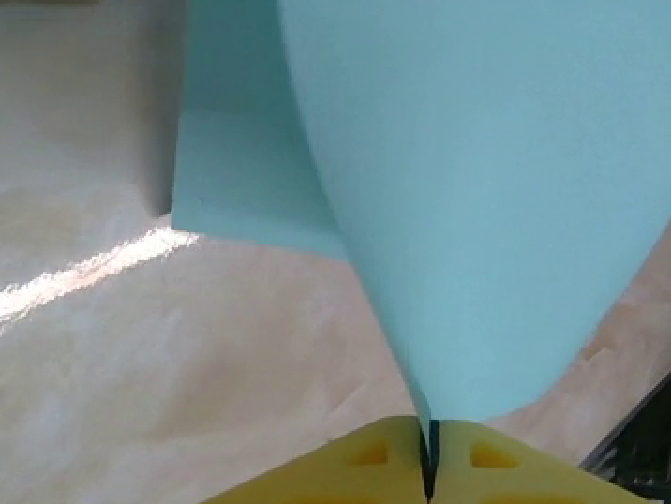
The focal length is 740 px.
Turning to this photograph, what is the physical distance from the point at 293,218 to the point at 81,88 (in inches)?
2.36

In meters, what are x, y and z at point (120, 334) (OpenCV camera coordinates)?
(-0.048, 0.018, 0.175)

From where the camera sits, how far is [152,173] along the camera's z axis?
0.165 m

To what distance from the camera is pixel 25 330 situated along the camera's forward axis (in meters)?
0.160

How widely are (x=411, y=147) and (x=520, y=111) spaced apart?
0.019 metres

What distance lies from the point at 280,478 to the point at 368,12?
0.053 metres

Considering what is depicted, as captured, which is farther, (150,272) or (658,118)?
(150,272)

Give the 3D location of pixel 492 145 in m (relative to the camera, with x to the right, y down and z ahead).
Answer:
(0.023, -0.016, 0.106)

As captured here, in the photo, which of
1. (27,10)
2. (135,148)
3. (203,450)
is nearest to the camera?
(27,10)

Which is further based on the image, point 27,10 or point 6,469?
point 6,469

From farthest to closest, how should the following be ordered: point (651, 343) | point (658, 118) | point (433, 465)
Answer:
point (651, 343) → point (658, 118) → point (433, 465)

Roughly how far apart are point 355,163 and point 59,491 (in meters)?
0.123

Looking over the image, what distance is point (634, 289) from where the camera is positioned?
1.170 feet

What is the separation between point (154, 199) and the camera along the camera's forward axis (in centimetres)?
16.8

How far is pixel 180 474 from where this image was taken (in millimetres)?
201

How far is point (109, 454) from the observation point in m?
0.184

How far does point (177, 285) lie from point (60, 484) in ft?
0.166

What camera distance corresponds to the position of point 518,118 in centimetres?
10.5

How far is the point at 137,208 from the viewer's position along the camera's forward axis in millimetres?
166

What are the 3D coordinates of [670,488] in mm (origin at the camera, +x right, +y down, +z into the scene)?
(202, 143, 436)

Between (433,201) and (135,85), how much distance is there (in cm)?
8.0

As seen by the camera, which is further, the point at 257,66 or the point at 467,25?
the point at 257,66

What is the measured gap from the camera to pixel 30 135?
14.6 cm
